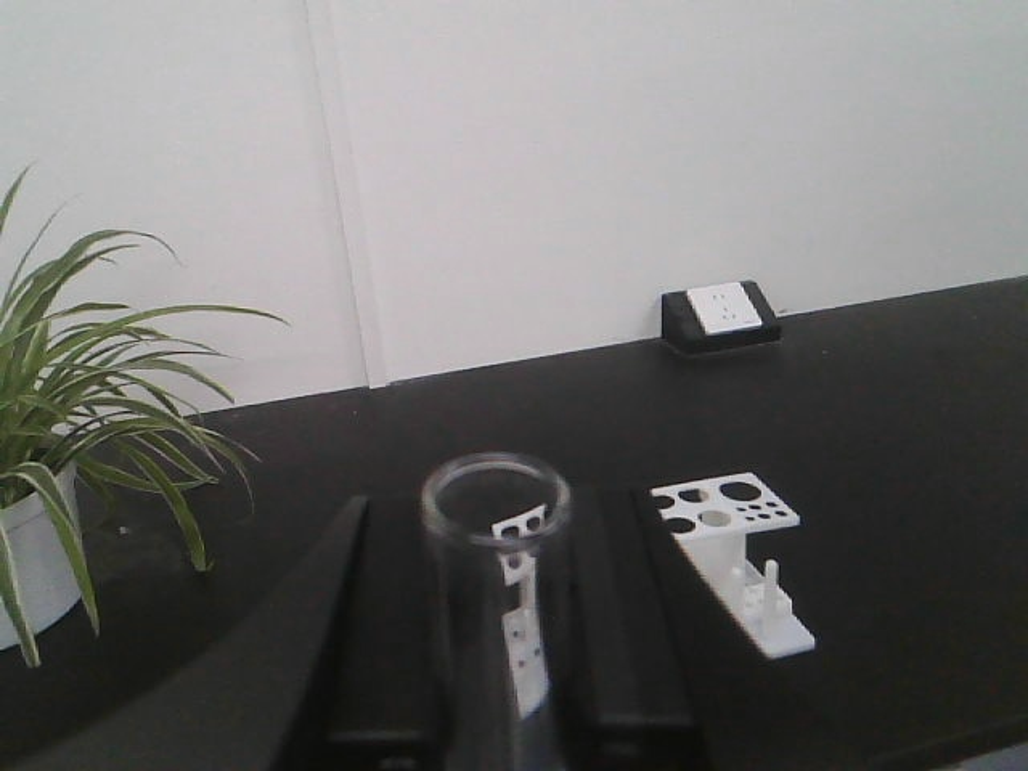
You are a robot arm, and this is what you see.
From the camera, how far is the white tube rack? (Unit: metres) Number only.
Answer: 0.605
